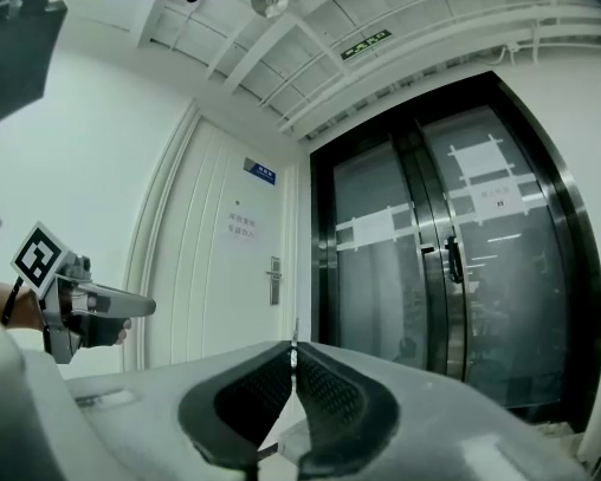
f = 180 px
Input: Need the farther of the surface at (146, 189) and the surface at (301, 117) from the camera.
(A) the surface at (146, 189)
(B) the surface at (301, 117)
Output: (B) the surface at (301, 117)
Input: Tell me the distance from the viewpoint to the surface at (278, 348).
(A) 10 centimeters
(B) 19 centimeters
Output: (A) 10 centimeters
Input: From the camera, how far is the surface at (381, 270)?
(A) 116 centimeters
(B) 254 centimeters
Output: (A) 116 centimeters
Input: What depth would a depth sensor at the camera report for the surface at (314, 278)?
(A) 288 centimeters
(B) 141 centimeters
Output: (B) 141 centimeters
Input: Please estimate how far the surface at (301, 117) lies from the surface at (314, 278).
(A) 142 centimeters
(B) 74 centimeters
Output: (A) 142 centimeters
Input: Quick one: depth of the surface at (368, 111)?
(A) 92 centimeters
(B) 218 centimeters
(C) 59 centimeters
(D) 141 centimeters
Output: (D) 141 centimeters
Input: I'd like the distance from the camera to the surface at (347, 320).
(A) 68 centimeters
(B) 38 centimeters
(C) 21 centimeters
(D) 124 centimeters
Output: (D) 124 centimeters
